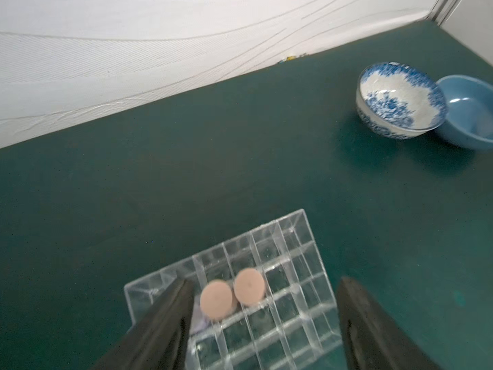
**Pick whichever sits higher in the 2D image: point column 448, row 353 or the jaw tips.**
the jaw tips

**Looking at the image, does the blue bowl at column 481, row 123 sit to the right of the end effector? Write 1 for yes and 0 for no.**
1

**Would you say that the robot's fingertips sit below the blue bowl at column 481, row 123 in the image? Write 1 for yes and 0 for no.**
1

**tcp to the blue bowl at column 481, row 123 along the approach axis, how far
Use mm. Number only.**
253

